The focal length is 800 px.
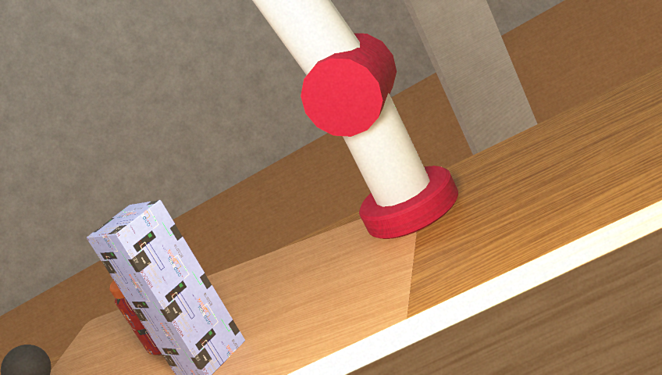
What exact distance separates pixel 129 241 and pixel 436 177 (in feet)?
1.326

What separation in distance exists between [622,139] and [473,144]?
1804 mm

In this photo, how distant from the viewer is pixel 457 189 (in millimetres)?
1051

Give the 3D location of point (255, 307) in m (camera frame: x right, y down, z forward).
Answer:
(-0.098, 0.155, 1.037)

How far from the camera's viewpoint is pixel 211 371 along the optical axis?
0.926m

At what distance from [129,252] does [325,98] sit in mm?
293

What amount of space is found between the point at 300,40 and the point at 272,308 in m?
0.335

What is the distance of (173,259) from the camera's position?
0.906 m

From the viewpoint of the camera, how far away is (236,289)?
1120 millimetres

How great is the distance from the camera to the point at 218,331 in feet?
3.079

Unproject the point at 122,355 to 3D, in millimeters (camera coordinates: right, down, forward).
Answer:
(-287, 230, 1101)

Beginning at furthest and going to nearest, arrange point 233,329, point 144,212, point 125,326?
point 125,326, point 233,329, point 144,212

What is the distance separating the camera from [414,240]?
0.996m

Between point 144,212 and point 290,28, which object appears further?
point 290,28

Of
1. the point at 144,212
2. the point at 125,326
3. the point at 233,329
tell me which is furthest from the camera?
the point at 125,326

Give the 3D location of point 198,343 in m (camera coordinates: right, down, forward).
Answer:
(-0.152, 0.179, 0.918)

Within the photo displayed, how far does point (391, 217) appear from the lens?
3.308ft

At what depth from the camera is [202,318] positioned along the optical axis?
0.925m

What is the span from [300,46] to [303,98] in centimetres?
6.2

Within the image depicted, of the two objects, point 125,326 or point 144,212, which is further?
point 125,326

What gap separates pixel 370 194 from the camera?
110.1cm

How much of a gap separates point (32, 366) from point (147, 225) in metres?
0.362

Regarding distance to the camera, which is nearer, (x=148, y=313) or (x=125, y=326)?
(x=148, y=313)
